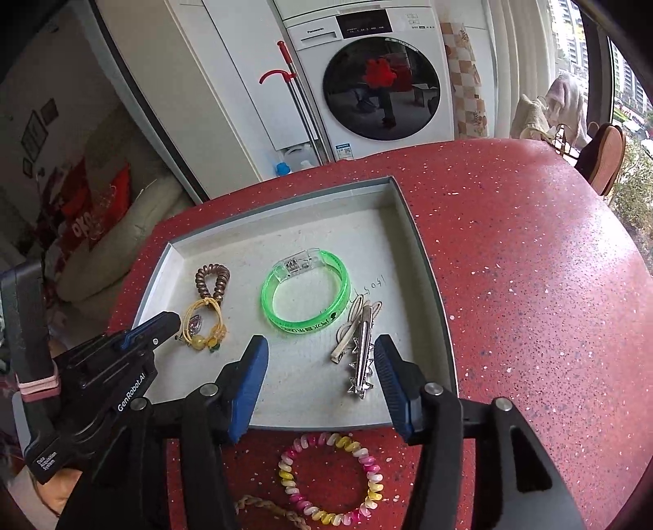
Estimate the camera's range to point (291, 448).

Approximately 13.9cm.

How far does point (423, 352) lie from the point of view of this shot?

15.4cm, roughly.

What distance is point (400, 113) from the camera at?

I'd estimate 88.0cm.

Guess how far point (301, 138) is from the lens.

I'd estimate 106.3cm.

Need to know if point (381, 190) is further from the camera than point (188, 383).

Yes.

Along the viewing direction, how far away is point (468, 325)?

The depth is 15.8cm.

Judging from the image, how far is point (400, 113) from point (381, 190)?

I'd say 94.5cm.

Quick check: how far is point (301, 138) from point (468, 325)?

Straight line: 116.1cm.

